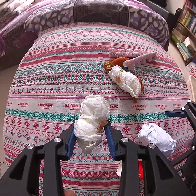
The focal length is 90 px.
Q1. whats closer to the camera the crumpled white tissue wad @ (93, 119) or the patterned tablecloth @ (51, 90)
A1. That's the crumpled white tissue wad.

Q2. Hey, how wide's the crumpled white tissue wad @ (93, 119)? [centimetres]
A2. My estimate is 2.9 centimetres.

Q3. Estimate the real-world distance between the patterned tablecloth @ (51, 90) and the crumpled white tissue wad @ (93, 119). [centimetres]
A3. Around 15.3 centimetres, point to point.

